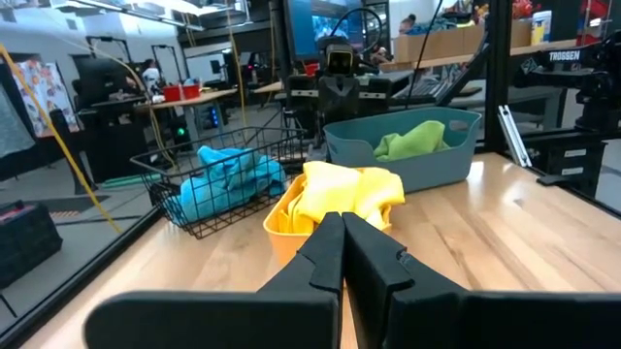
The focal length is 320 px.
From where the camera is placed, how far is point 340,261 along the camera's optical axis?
2.86 inches

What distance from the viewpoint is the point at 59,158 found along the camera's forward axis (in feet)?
15.635

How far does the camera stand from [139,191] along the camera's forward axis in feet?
11.766

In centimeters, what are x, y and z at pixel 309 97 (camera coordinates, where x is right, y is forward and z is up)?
(-0.7, 60.0, 15.3)

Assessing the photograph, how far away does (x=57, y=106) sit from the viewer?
164.00 inches

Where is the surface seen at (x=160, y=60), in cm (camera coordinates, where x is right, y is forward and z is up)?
(-244.5, 501.3, 188.1)

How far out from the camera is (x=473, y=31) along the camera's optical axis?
2.084m

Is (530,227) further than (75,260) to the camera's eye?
No

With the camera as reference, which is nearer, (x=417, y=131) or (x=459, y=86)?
(x=417, y=131)

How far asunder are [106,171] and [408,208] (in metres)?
4.697

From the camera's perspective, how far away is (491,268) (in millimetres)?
362

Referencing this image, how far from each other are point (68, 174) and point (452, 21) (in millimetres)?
5465

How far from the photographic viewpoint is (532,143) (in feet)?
2.358

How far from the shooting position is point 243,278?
411 millimetres

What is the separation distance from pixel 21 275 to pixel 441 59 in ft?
10.563

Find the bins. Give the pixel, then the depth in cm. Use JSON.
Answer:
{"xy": [286, 242], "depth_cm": 34.3}

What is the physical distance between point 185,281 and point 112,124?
4503mm
